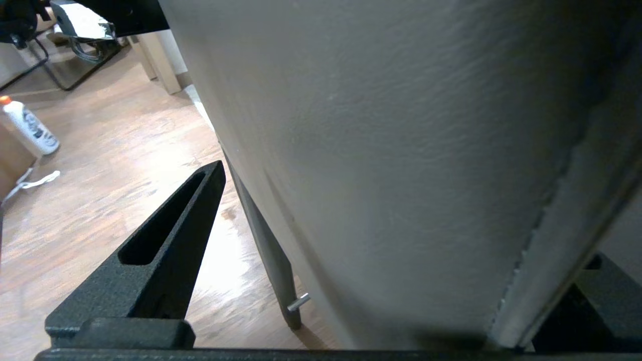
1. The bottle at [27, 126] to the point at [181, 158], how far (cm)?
Just about 80.7 cm.
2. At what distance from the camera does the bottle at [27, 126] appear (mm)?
1440 mm or so.
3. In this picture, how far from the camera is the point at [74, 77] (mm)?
The point at [74, 77] sits about 2153 mm away.
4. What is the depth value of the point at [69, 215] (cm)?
The point at [69, 215] sits about 117.7 cm away.
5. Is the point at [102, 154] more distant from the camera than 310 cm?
nope
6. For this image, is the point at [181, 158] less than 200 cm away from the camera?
yep
